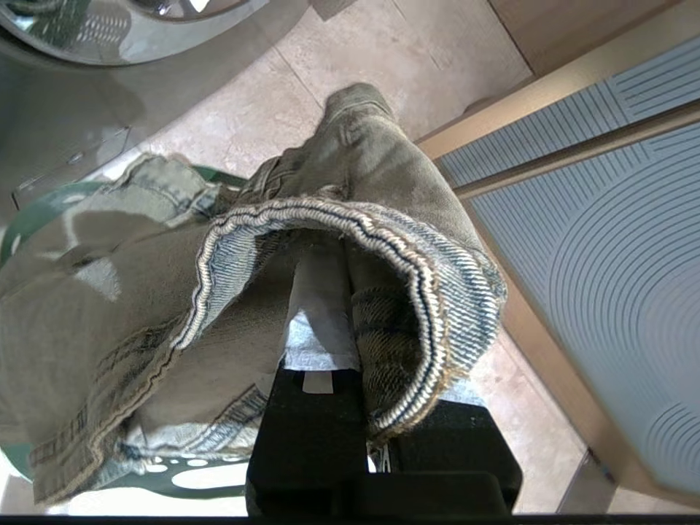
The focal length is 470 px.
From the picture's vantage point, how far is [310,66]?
102.7cm

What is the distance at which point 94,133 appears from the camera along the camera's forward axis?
0.594m

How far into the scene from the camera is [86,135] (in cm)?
58.2

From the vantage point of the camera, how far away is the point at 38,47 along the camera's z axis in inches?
12.88

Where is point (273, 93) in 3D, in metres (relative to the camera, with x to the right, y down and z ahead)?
(-0.159, -0.352, 0.971)

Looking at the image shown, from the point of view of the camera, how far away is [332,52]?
106.5 cm

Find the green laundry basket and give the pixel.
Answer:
[29, 219]

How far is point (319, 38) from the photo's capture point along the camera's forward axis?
105.0 centimetres

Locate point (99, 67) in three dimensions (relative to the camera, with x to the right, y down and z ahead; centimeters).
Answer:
(-23.3, -18.2, 42.0)

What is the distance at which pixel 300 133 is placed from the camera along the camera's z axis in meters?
0.974

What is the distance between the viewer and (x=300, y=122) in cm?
98.3
